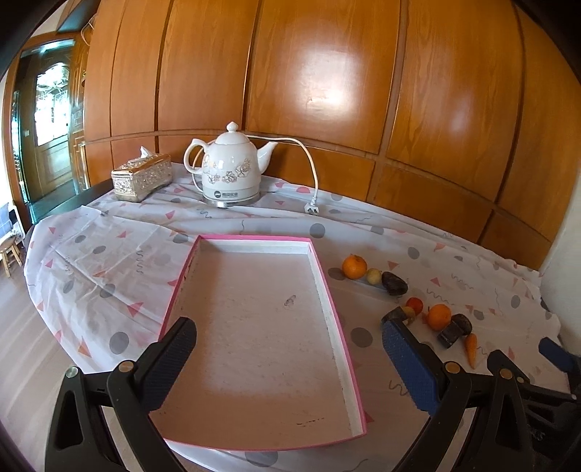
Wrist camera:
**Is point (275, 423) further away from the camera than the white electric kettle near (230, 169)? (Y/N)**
N

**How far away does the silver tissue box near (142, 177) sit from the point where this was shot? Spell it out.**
Forty-nine centimetres

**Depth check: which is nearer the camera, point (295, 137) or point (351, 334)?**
Point (351, 334)

